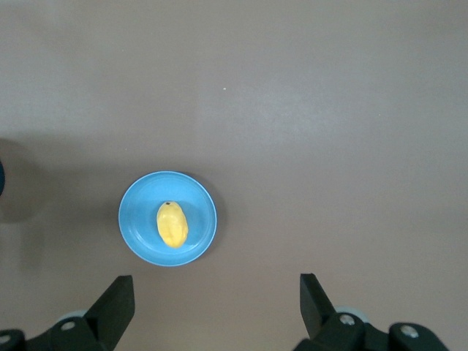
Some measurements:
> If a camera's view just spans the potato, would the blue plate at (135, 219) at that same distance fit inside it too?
no
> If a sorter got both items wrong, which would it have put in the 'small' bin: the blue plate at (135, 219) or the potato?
the blue plate
